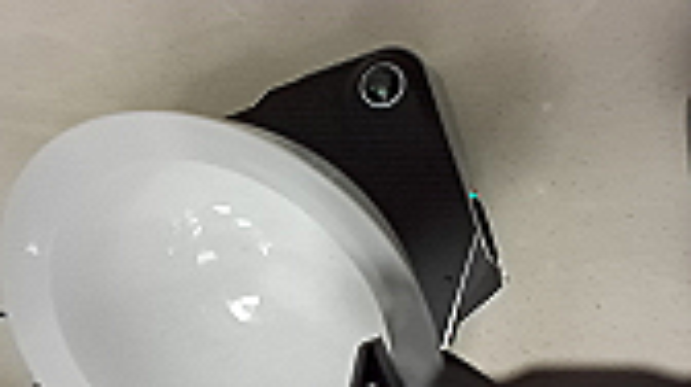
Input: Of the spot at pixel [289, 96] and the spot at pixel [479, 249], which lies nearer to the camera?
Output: spot at pixel [479, 249]
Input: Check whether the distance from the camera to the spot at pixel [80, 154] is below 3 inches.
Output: No.
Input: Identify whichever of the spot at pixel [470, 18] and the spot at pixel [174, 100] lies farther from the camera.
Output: spot at pixel [174, 100]
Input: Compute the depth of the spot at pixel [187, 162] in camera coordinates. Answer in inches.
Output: 6.7
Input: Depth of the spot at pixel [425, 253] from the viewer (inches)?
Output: 15.9
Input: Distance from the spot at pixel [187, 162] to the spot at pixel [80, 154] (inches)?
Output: 1.8
